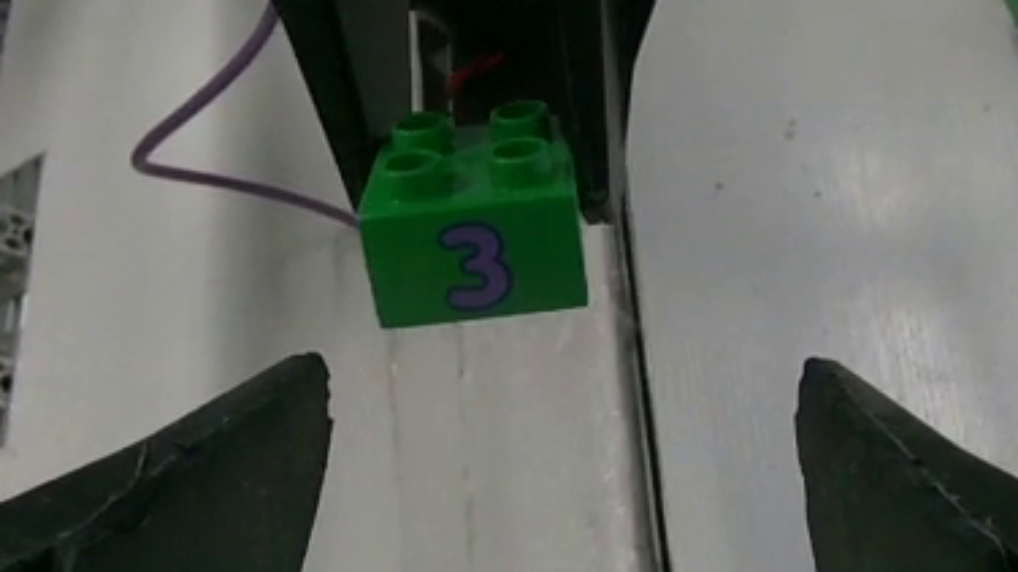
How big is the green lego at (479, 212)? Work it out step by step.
Physical span: about 3.1 cm
Endpoints: (360, 226), (578, 201)
Apparent span = sqrt((578 - 360)^2 + (226 - 201)^2) = 219 px
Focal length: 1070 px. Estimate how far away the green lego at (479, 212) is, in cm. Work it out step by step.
Distance = focal length * physical span / apparent span = 1070 * 3.1 / 219 = 15.1 cm
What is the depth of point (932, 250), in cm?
41.2
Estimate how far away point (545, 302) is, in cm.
15.9
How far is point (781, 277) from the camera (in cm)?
44.6
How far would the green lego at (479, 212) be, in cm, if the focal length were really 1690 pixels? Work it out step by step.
Distance = focal length * physical span / apparent span = 1690 * 3.1 / 219 = 23.9 cm
